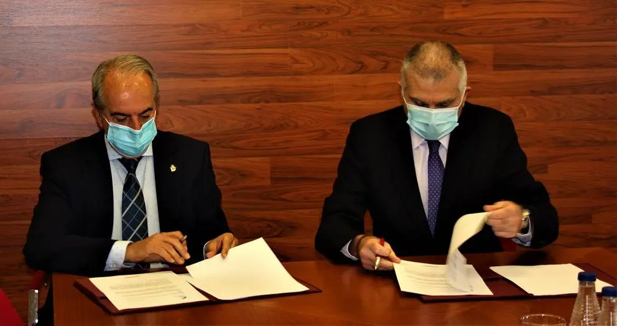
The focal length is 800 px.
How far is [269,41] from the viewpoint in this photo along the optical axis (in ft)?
14.3

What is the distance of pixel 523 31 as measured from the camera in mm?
4527

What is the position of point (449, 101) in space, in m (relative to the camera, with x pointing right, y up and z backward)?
(0.57, 0.25, -3.23)

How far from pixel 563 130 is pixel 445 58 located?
67.3 inches

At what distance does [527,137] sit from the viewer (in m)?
4.61

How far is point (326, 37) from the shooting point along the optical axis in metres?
4.37

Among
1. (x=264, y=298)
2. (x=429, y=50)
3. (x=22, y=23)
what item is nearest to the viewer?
(x=264, y=298)

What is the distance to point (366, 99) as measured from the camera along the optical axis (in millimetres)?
4461

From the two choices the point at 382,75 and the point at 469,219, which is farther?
the point at 382,75

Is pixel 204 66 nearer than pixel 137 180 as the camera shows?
No

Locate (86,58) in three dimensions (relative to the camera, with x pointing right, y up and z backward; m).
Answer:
(-1.17, 0.55, -4.21)

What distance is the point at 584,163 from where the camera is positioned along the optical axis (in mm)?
4684

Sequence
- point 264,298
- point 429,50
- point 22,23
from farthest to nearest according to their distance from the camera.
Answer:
point 22,23
point 429,50
point 264,298

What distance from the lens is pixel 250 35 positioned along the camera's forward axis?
4.32m

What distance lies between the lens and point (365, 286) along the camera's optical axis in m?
2.65

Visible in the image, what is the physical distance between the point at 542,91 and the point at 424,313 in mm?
2583

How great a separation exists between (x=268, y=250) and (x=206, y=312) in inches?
20.6

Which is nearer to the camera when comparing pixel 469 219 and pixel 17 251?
pixel 469 219

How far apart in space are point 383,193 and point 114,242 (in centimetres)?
111

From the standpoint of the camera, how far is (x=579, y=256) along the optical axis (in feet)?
9.91

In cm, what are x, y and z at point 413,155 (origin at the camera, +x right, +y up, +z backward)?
(45, 3, -338)

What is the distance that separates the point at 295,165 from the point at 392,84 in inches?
27.9

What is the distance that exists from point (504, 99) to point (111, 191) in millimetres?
2360
